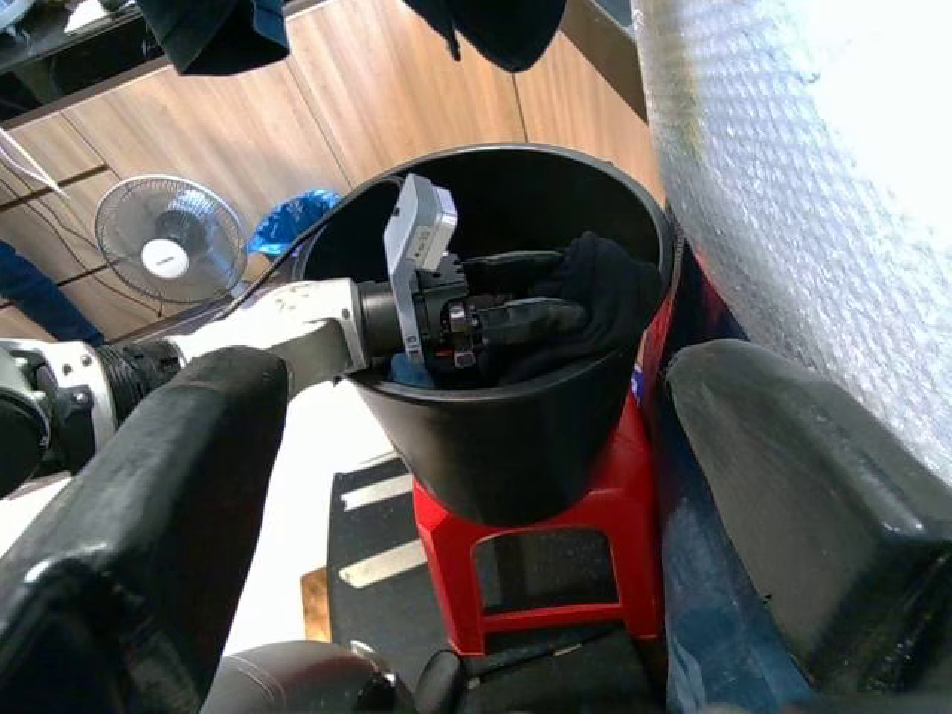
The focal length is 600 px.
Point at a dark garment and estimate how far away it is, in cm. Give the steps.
Position in the image: (206, 36)
Opposite edges: (156, 37), (286, 37)
Apparent size = 286 - 156 = 130 px
True size ≈ 11.0 cm
Depth = focal length × true size / apparent size = 600 × 11.0 / 130 = 50.8 cm
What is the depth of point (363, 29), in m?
1.233
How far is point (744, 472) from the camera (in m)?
0.080
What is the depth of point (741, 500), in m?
0.082
